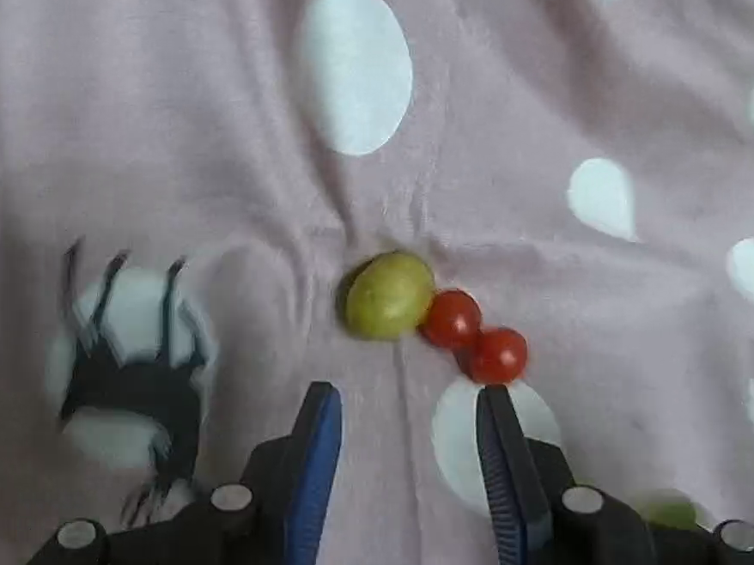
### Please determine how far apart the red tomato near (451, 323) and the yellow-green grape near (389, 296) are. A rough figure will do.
approx. 34mm

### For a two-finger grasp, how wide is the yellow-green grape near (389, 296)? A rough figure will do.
approx. 35mm

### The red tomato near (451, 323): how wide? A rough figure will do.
approx. 25mm

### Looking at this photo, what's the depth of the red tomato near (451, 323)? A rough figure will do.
approx. 237mm

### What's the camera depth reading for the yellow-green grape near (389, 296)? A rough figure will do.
approx. 222mm

